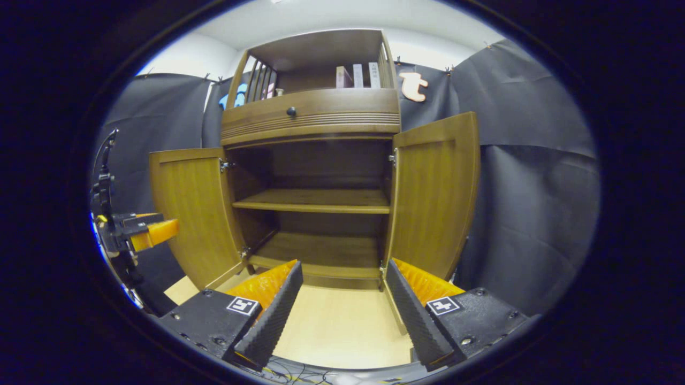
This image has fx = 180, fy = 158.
Prompt: How far does point (462, 148) lie from the point of view of this shot?
Response: 154 millimetres

Prompt: Of point (356, 306) and point (424, 151), which sits deeper in the scene?
Response: point (356, 306)

Prompt: dist point (243, 164) to point (356, 306)?
Response: 665 millimetres

Prompt: How long would a straight line from point (424, 151) to point (410, 126) be?
Response: 793 millimetres

